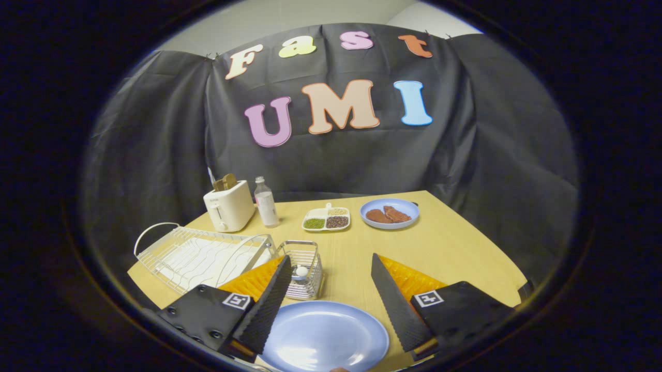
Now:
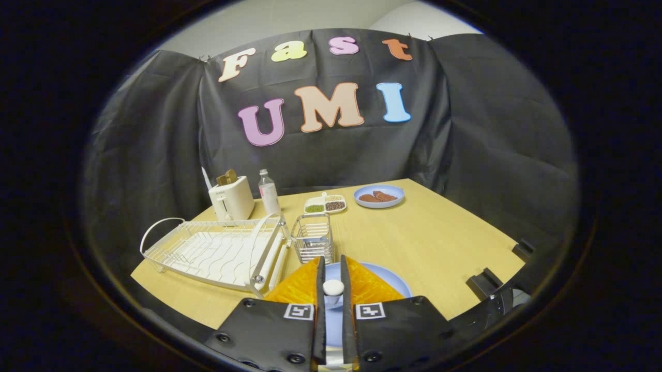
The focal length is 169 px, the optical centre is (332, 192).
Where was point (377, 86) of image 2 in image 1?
[395, 84]
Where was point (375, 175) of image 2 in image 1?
[390, 184]
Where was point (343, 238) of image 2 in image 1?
[337, 265]
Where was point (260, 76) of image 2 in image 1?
[267, 73]
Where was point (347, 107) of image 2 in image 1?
[360, 107]
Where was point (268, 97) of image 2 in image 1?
[274, 95]
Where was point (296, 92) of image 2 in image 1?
[303, 89]
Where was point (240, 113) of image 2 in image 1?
[246, 112]
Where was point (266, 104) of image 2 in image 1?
[272, 103]
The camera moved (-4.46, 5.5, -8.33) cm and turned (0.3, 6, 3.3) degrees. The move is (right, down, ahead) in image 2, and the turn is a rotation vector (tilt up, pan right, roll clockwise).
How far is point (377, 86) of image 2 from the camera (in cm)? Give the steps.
Match in image 1: (395, 84)
Lens distortion: too large to triangulate
Depth by eye ≈ 78.5 cm
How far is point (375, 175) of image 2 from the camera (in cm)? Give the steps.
Match in image 1: (390, 184)
Lens distortion: small
Without the rotation = (390, 184) rotated by (-0.3, -6, -3.3) degrees = (370, 182)
Parallax in y = 182 - 175 = 7 px, too small to triangulate
Depth by eye ≈ 94.1 cm
